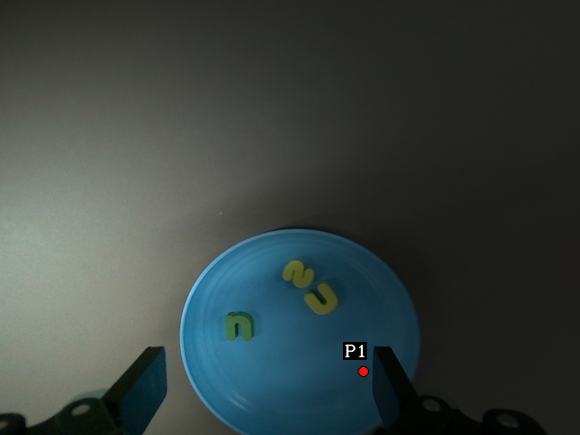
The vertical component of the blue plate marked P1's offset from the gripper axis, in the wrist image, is 81 millimetres down.
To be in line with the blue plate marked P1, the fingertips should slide 72 millimetres right.
